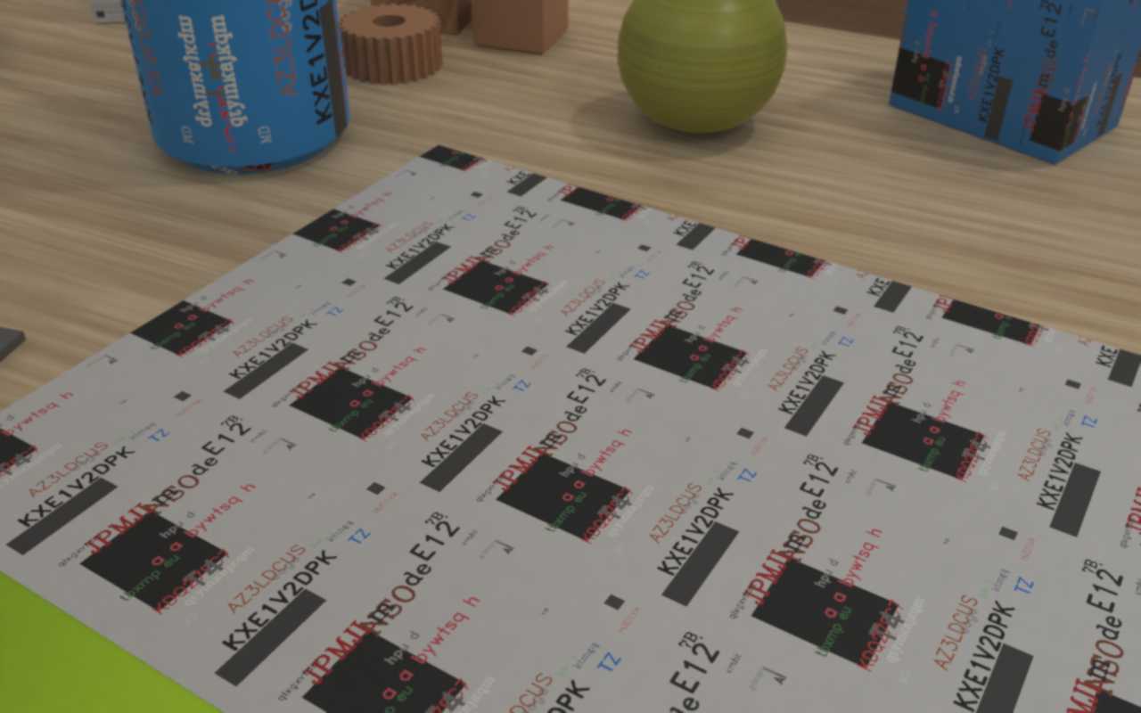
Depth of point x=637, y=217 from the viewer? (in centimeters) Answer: approximately 35.7 centimetres
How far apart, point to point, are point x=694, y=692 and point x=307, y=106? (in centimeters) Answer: approximately 24.3 centimetres
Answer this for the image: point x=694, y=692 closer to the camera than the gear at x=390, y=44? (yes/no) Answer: yes
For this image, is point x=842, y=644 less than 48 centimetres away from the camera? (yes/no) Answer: yes
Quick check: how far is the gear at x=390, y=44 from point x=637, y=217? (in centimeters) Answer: approximately 13.9 centimetres
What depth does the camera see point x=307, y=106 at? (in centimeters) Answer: approximately 37.2 centimetres
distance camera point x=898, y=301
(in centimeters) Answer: approximately 31.9 centimetres
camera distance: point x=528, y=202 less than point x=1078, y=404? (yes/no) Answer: no
